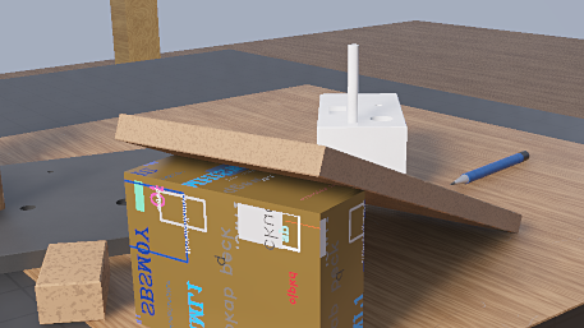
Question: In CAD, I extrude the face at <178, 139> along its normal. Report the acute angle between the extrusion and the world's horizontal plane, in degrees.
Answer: 23

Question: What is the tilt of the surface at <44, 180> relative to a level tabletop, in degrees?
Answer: 0

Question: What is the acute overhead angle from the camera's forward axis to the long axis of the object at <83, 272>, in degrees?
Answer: 8

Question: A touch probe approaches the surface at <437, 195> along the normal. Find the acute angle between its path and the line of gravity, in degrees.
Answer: 90

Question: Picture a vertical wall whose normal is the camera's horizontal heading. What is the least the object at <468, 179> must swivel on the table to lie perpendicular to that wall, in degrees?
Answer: 44

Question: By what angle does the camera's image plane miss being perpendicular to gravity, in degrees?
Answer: 74

